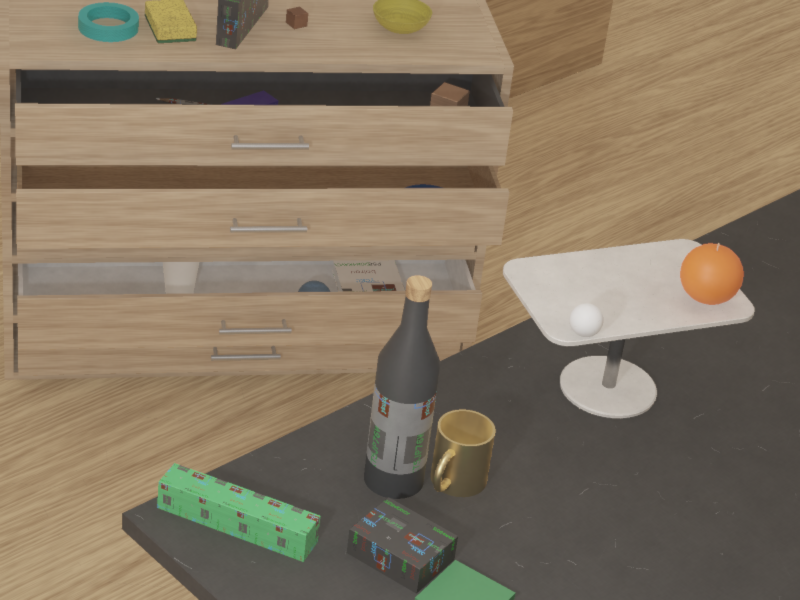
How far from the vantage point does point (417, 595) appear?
2276mm

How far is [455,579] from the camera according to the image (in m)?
2.304

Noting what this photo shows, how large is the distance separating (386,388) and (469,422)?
0.167m

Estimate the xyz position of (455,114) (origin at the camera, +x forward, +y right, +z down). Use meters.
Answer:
(3.375, 0.096, -0.321)

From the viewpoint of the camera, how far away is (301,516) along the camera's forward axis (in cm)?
231.8

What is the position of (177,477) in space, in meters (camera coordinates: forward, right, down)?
(2.353, -0.268, 0.214)

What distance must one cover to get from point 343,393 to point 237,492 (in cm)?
143.3

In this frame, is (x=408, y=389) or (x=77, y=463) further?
(x=77, y=463)

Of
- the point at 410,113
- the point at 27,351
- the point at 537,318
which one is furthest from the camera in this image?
the point at 27,351

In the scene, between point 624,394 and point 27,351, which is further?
point 27,351

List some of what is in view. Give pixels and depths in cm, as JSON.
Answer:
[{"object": "ball", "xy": [586, 320], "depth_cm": 243.4}, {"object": "bottle", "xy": [403, 401], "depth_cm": 234.0}]

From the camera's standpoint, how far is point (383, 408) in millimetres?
2358

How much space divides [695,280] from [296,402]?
1.369m

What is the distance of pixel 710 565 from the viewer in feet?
7.827

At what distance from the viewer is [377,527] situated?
7.614 feet

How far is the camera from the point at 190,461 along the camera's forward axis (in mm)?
3560

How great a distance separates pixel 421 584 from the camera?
2.292 metres

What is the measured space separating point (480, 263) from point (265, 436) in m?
0.525
